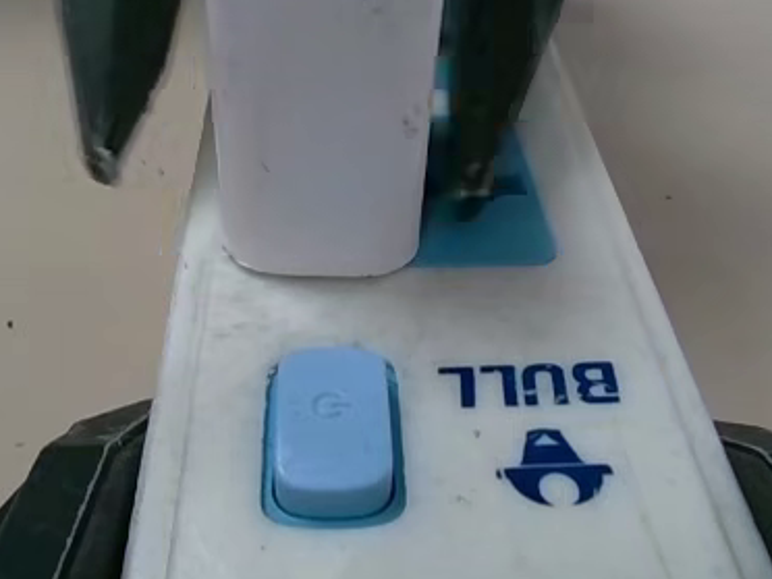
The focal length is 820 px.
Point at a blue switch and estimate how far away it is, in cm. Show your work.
Location: (324, 432)
Edges: (264, 435), (399, 435)
Size in the image = 399 - 264 = 135 px
Physical size ≈ 1.2 cm
Depth = focal length × physical size / size in the image = 820 × 1.2 / 135 = 7.3 cm
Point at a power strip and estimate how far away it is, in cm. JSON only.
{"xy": [447, 478], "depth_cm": 7.3}
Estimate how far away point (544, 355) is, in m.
0.082
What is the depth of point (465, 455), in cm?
7.5
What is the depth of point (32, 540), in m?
0.065
